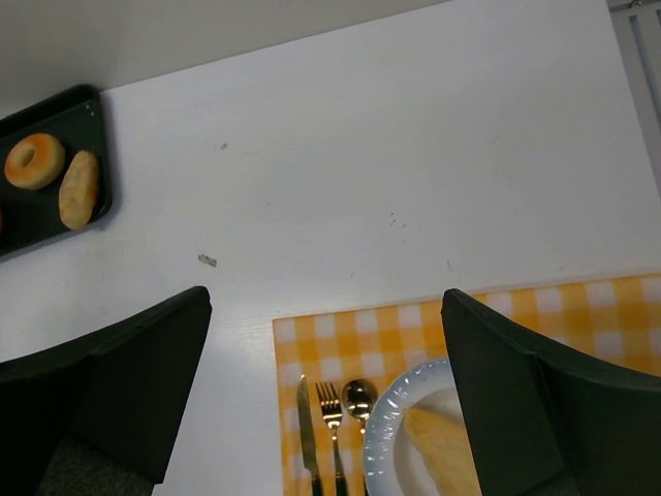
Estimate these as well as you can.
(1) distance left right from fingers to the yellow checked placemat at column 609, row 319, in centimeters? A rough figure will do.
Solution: Approximately 28 centimeters to the right.
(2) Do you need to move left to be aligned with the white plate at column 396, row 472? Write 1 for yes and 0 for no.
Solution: 0
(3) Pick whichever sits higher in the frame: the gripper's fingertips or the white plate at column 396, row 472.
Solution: The gripper's fingertips are higher in the frame.
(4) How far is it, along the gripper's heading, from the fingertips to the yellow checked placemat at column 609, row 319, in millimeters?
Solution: That'd be 127 millimeters.
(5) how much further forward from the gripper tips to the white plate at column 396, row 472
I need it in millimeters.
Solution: Around 8 millimeters to go.
